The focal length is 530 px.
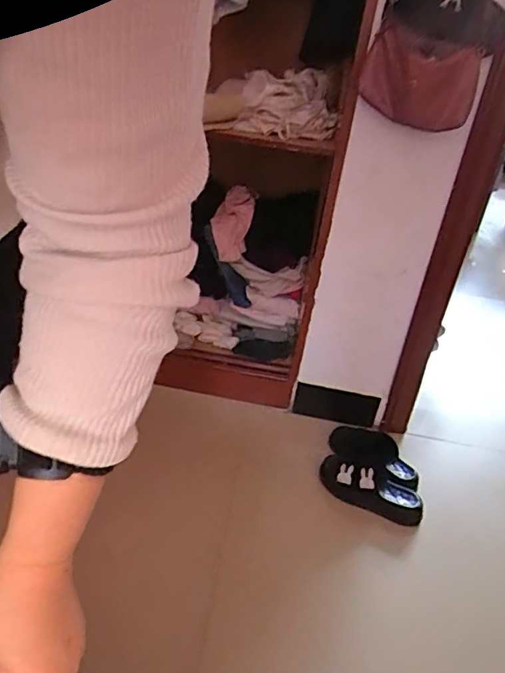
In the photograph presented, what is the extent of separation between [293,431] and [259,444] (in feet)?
0.33

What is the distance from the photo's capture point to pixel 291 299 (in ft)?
5.36

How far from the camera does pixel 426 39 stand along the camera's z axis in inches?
40.09

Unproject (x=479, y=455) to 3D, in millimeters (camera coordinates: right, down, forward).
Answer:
(652, 340, 1549)

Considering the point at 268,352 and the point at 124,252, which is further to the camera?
the point at 268,352

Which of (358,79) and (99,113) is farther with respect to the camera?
(358,79)

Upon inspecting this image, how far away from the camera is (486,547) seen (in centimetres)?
146.6

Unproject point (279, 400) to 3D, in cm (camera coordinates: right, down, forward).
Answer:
(7.5, 18.0, 151.0)

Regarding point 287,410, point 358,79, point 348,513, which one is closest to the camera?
point 358,79

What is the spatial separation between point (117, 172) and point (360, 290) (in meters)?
1.29

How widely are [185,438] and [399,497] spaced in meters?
0.56

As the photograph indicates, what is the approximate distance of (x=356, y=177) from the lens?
1.51 m

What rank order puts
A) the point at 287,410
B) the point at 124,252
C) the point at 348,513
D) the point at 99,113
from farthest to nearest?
the point at 287,410, the point at 348,513, the point at 124,252, the point at 99,113

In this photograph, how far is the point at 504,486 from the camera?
1.48m

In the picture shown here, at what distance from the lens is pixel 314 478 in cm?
131.9

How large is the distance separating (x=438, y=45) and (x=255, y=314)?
0.87 m

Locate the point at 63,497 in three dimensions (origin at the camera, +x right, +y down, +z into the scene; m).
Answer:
(-0.112, 0.095, 0.315)

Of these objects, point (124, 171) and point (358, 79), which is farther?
point (358, 79)

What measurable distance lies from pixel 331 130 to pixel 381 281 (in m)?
0.41

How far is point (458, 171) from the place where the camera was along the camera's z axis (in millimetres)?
1190

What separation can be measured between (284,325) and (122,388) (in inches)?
52.37

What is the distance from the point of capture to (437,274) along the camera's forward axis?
126.9 cm

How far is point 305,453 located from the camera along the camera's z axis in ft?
4.58
